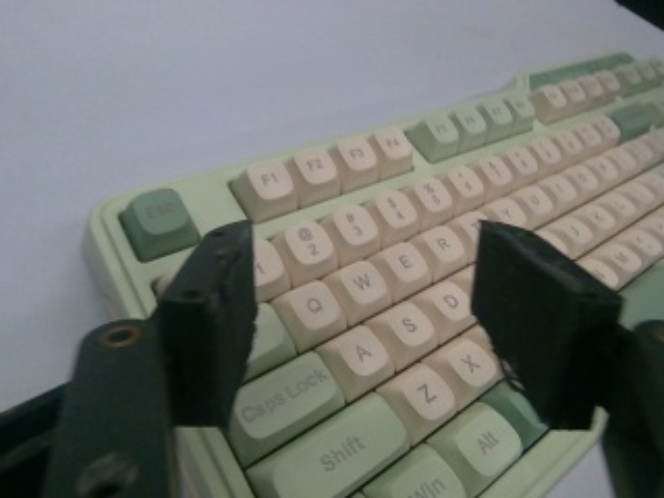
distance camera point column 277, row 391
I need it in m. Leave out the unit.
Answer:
0.116
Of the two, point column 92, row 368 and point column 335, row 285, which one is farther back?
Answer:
point column 335, row 285
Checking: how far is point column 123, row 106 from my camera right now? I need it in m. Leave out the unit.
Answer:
0.212
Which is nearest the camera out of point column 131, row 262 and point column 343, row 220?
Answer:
point column 131, row 262
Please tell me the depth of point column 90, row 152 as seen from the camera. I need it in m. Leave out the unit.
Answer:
0.190
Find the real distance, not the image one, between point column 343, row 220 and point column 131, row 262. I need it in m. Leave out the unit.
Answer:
0.067
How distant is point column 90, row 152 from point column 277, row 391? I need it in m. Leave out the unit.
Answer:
0.140
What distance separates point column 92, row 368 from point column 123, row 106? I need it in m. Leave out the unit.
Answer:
0.183
